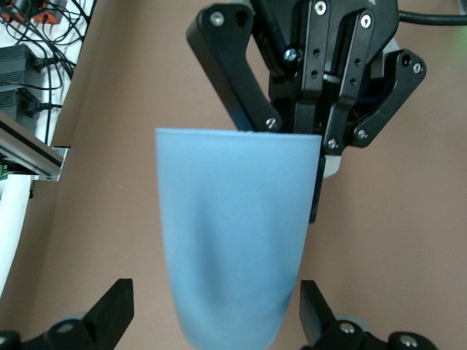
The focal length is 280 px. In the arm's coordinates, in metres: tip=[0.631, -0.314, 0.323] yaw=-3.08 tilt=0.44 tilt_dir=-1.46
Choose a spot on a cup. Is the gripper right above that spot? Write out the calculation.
Cup: at (233, 240)
Where the gripper would land: (218, 284)
Error right in the picture: about 0.010 m
Error up in the picture: about 0.020 m
Picture right, in the arm's axes = (cos(yaw), sin(yaw)) = (cos(-3.08), sin(-3.08)) = (-0.998, -0.062)
Picture up, in the arm's axes = (-sin(yaw), cos(yaw)) = (0.062, -0.998)
Move = error right * picture right + error up * picture up = 0.010 * (-0.998, -0.062) + 0.020 * (0.062, -0.998) = (-0.009, -0.021) m
Target = tip + move = (0.631, -0.314) + (-0.009, -0.021) = (0.622, -0.335) m
Distance to move = sqrt((-0.009)^2 + (-0.021)^2) = 0.023 m
Lined up (within 0.02 m)? 0.023 >= 0.02, so no
